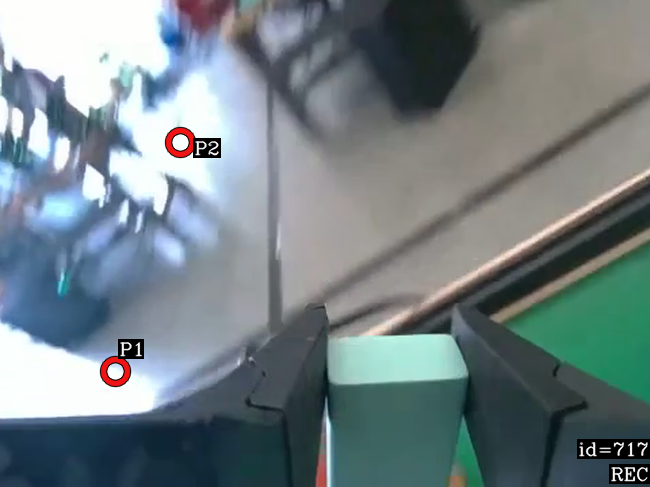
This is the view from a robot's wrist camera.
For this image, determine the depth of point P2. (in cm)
About 337 cm.
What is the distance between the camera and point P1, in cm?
About 244 cm.
